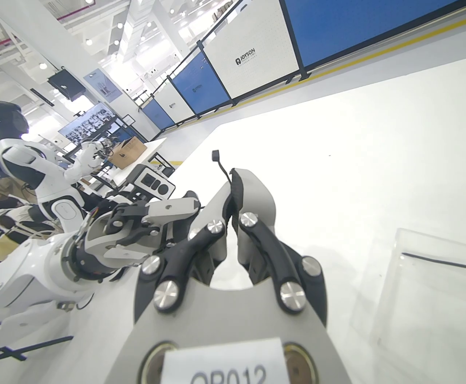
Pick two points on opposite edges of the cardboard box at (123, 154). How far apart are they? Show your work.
True size ≈ 35.0 cm
Edges: (114, 164), (139, 140)
Size in pixels = √((139 - 114)² + (164 - 140)²) = 35 px
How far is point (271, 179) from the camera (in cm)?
33.0
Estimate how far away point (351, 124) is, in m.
0.309
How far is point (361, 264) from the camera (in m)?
0.168
